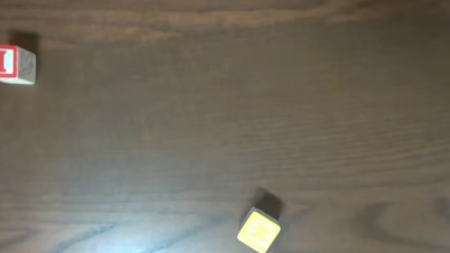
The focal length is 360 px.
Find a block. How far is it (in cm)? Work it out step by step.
Position in the image: (10, 62)
Endpoints: (9, 82), (12, 45)
Apparent span = sqrt((12 - 9)^2 + (82 - 45)^2) = 37 px
Physical span: about 3.3 cm
Distance from the camera = focal length * physical span / apparent span = 360 * 3.3 / 37 = 32.1 cm
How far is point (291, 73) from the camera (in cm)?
35.4
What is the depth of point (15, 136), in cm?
36.4
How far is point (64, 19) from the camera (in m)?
0.356
